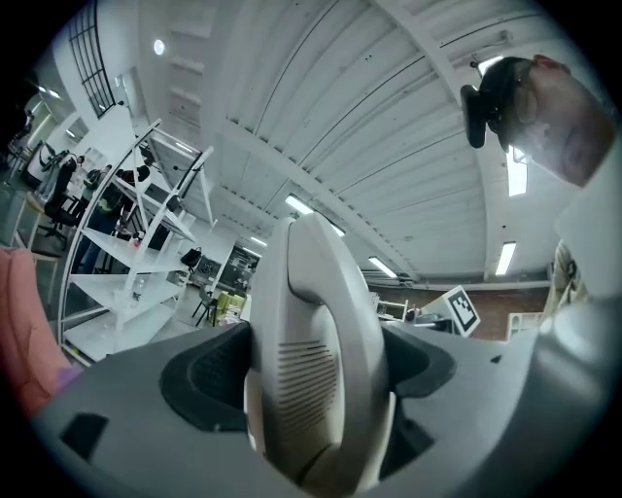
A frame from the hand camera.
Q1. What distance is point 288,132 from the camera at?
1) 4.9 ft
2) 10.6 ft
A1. 1

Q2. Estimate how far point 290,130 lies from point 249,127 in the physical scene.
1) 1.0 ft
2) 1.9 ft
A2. 2

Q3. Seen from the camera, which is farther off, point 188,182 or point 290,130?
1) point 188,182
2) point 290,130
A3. 2

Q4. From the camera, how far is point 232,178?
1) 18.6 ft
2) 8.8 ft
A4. 2

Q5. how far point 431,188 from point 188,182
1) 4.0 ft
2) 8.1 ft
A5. 2

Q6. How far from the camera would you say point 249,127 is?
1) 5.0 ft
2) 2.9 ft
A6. 1

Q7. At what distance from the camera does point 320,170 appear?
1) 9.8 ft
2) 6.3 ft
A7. 2

